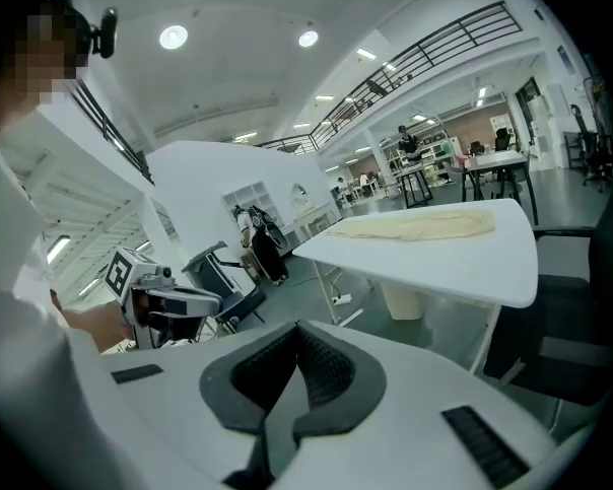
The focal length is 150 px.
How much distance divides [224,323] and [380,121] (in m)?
6.24

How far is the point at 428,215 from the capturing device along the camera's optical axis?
2.059 ft

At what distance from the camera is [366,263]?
55.0 cm

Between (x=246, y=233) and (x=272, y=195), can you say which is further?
(x=272, y=195)

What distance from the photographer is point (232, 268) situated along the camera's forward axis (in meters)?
2.00

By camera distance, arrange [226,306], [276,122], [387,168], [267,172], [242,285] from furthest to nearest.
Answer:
[276,122] → [387,168] → [267,172] → [242,285] → [226,306]

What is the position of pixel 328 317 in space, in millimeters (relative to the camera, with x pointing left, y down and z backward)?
(-213, 690, -1392)

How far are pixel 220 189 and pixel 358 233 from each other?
3181 millimetres

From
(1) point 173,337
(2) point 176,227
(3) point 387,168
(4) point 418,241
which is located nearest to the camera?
(1) point 173,337

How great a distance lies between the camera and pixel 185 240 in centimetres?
259.8

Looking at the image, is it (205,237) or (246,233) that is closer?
(246,233)

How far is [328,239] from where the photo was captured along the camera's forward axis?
101.4 centimetres

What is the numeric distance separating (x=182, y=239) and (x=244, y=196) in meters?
1.59

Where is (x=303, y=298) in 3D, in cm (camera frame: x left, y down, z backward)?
(2.9, 67.2, -185.8)

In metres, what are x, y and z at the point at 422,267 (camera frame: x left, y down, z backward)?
(-0.334, 0.064, -0.384)

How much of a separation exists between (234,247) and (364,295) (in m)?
2.67

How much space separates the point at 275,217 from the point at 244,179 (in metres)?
1.15

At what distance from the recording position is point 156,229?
1.76 meters

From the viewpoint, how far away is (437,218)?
21.40 inches

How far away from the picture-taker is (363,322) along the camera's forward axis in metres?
1.14

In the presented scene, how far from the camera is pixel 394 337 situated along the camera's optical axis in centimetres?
89.6

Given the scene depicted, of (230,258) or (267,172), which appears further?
(267,172)

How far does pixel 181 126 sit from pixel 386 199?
8.20 meters
